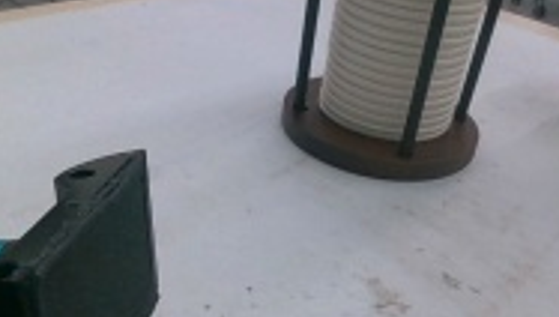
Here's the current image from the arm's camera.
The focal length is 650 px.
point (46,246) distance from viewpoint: 7.7 cm
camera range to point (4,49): 40.6 cm
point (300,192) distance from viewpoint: 29.7 cm
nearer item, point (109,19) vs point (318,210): Point (318,210)
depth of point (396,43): 30.3 cm
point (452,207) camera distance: 30.0 cm
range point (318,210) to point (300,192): 1.5 cm
